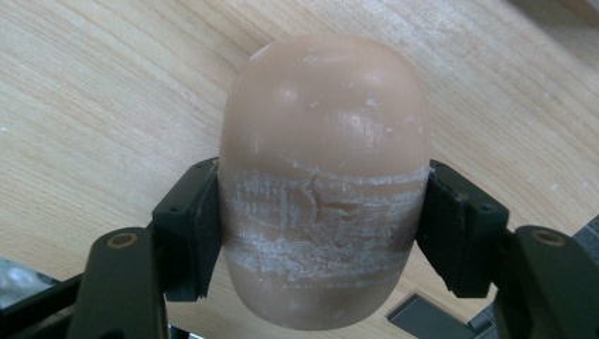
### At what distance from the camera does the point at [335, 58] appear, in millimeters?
69 millimeters

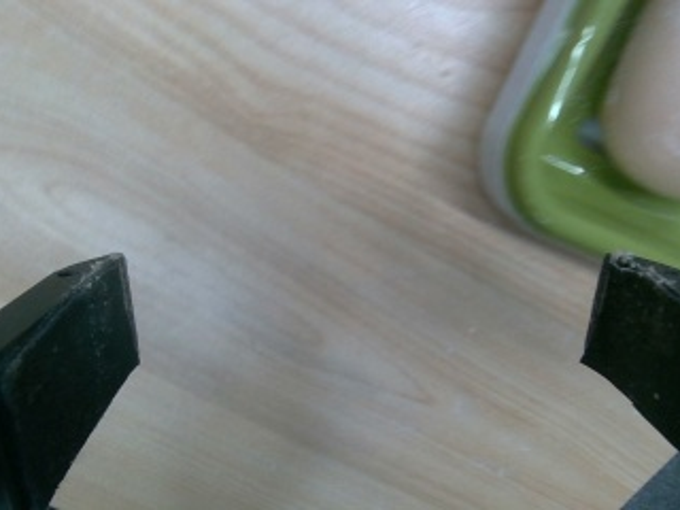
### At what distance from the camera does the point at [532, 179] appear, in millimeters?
114 millimeters

